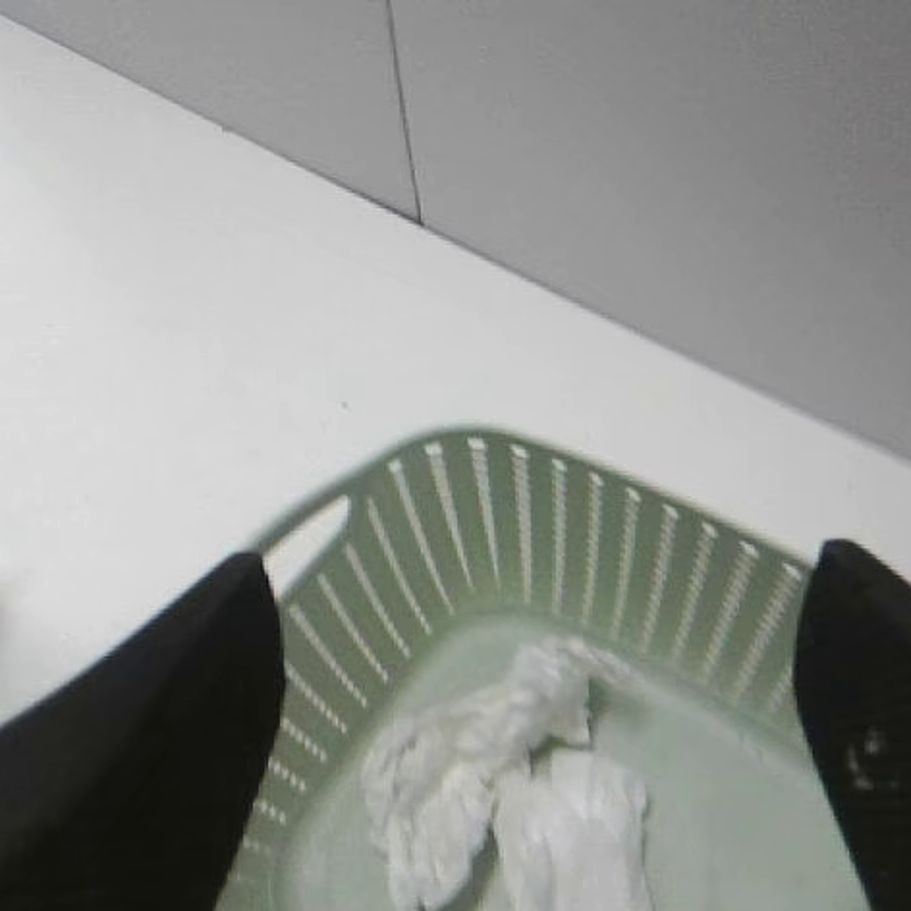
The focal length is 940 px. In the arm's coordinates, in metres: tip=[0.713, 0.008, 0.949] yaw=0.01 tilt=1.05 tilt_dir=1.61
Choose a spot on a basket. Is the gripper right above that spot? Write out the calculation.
Basket: pixel (485, 541)
Where the gripper would land: (577, 886)
Offset right in the image: about -0.022 m
Offset up in the image: about 0.083 m
Image right, in the arm's axes = (cos(yaw), sin(yaw)) = (cos(0.01), sin(0.01)) = (1.000, 0.010)
Image up, in the arm's axes = (-sin(yaw), cos(yaw)) = (-0.010, 1.000)
Move = offset right * image right + offset up * image up = -0.022 * (1.000, 0.010) + 0.083 * (-0.010, 1.000) = (-0.023, 0.083) m
Target = tip + move = (0.713, 0.008) + (-0.023, 0.083) = (0.690, 0.091) m
Distance to move = sqrt((-0.023)^2 + 0.083^2) = 0.086 m
Lined up (within 0.02 m)? 0.086 >= 0.02, so no
